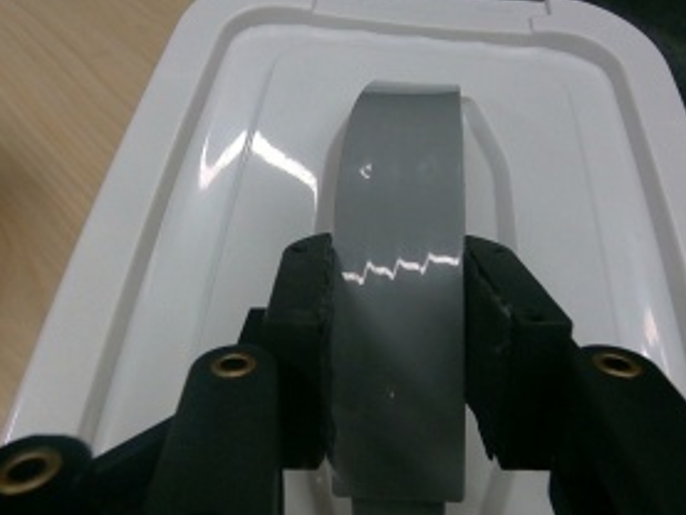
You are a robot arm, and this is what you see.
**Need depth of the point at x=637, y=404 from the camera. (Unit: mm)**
Roughly 61 millimetres from the viewpoint.

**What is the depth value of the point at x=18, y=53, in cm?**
36.9 centimetres or so.

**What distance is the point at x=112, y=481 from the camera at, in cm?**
It's 6.2 centimetres away.

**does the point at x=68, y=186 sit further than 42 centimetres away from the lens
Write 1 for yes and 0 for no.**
0

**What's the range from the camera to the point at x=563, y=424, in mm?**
Its depth is about 72 millimetres.

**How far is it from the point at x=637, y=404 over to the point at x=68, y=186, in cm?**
Around 32.6 centimetres.

